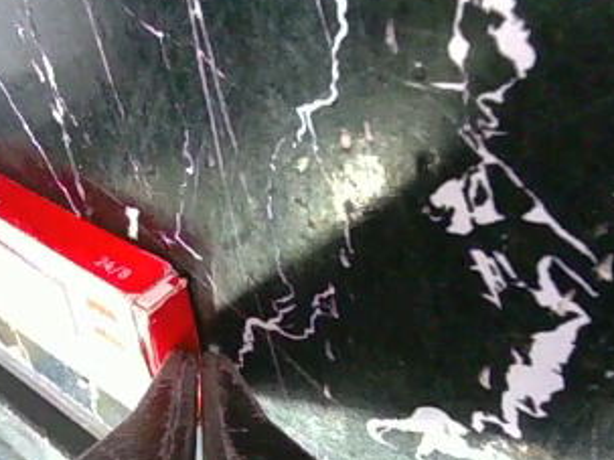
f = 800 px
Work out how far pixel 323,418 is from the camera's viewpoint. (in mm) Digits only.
133
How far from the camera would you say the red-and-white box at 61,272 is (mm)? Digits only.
146
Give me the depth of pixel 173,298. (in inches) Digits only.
5
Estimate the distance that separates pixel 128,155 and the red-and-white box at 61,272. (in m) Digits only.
0.03
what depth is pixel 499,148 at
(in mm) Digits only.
81
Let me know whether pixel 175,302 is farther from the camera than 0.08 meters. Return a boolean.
true
